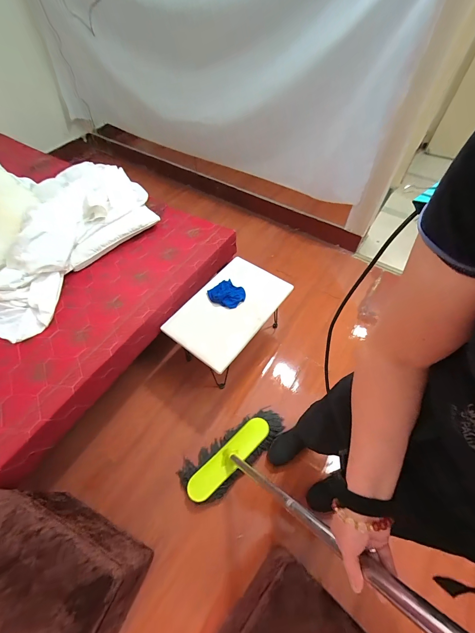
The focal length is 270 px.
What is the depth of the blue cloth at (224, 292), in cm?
108.7
